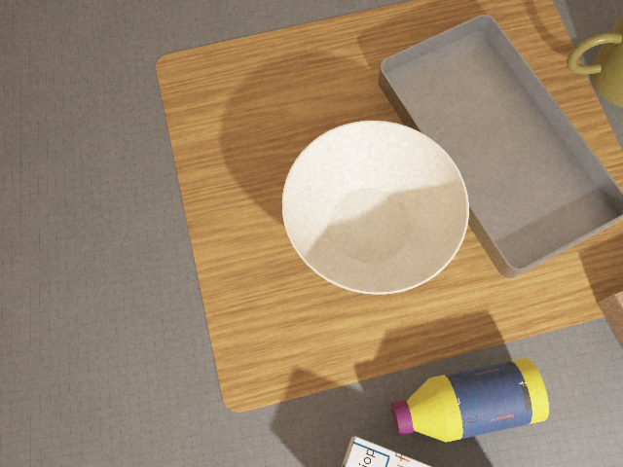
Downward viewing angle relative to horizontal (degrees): 71°
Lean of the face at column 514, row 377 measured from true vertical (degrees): 65°
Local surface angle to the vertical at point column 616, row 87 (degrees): 3°
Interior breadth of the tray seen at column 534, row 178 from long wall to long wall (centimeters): 14 centimetres
